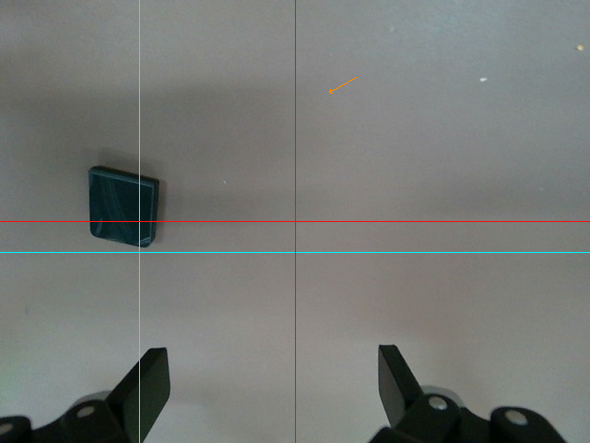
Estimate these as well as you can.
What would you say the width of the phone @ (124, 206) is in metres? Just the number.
0.077

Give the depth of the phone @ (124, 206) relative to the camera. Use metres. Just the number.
0.394

